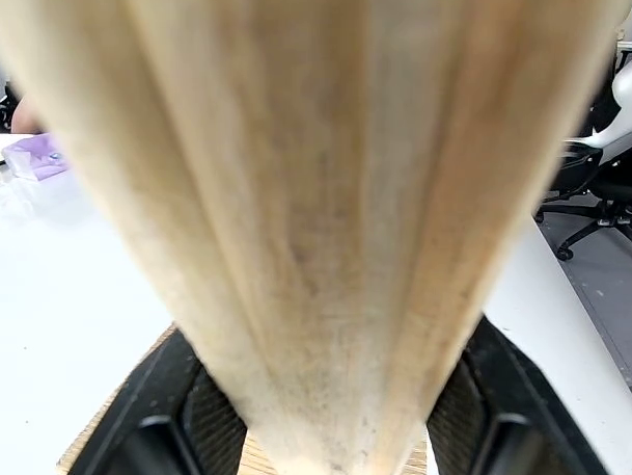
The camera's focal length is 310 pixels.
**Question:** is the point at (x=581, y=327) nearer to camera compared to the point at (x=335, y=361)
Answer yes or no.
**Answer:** No

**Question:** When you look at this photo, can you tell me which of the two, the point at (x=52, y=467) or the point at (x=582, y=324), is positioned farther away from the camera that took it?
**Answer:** point at (x=582, y=324)

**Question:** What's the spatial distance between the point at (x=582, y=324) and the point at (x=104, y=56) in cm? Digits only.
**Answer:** 39.4

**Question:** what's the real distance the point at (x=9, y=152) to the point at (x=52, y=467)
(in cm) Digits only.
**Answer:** 69.8

